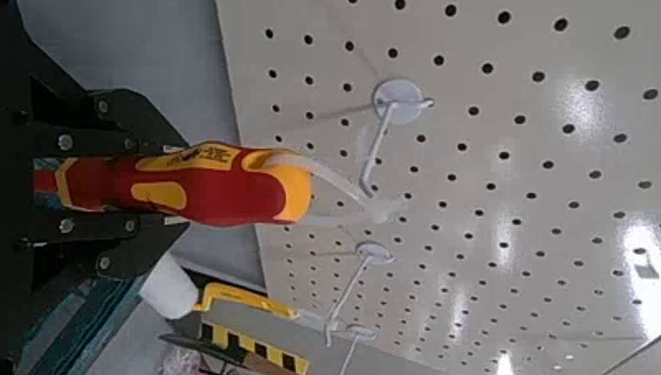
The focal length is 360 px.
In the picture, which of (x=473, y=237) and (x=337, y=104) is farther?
(x=473, y=237)

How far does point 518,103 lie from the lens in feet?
0.722

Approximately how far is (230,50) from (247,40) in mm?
18

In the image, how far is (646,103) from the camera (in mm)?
197

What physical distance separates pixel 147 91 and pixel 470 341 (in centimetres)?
44.3

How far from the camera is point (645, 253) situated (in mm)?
259

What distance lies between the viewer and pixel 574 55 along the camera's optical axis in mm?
194

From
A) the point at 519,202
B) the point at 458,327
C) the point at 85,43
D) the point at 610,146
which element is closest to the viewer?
the point at 610,146

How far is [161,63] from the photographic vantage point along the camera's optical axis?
1.089 ft

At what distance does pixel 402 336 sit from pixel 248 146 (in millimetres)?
309

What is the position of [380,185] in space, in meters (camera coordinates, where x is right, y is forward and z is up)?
(0.042, 0.300, 0.001)

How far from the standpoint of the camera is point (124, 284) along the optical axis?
223 millimetres

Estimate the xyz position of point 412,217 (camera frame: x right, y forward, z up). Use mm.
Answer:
(71, 312, -26)

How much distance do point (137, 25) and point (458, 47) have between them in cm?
27.1

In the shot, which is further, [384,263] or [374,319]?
[374,319]

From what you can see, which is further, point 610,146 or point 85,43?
point 85,43

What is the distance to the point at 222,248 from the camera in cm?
51.6

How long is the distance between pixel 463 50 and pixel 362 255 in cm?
22.1

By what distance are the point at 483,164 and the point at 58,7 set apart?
0.396 m

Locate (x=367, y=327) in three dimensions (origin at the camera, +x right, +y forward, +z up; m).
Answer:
(0.049, 0.465, -0.184)

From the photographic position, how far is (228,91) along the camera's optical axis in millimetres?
327

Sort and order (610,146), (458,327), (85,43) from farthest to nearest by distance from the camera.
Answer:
(458,327)
(85,43)
(610,146)

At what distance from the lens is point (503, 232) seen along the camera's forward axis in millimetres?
289
